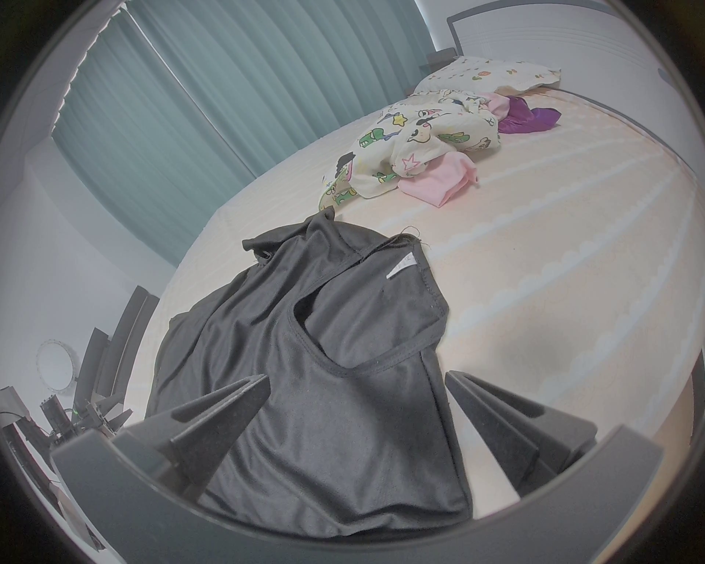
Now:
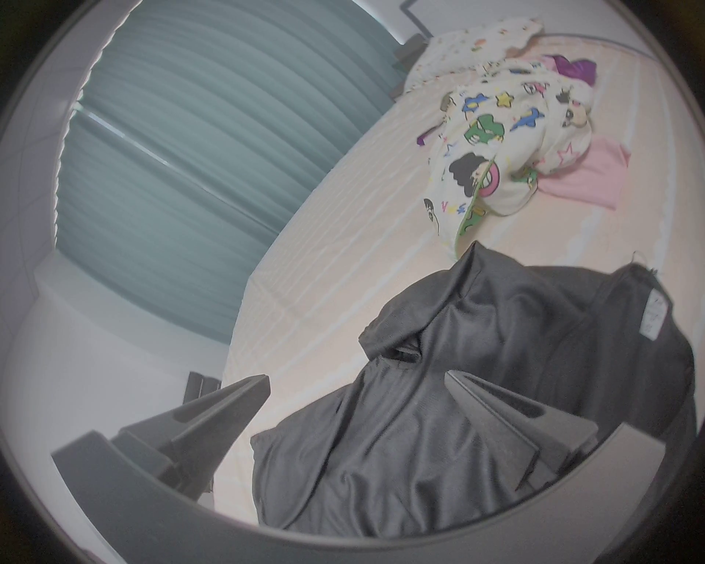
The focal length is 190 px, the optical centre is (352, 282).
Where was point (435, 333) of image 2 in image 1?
[284, 249]
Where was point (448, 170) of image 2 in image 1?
[338, 160]
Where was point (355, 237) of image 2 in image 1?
[294, 194]
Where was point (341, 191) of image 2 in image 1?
[311, 159]
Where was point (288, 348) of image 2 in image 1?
[219, 260]
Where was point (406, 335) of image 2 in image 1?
[268, 243]
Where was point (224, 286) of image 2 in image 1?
[191, 212]
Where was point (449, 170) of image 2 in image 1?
[338, 160]
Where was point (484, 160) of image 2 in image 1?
[353, 157]
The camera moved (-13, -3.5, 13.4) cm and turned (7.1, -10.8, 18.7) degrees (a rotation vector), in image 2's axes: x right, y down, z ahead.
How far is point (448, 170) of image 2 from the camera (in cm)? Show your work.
Same point in image 1: (338, 160)
Lens distortion: too large to triangulate
Depth: about 17.5 cm
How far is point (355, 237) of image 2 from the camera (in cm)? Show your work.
Same point in image 1: (294, 194)
Lens distortion: too large to triangulate
Depth: about 38.6 cm
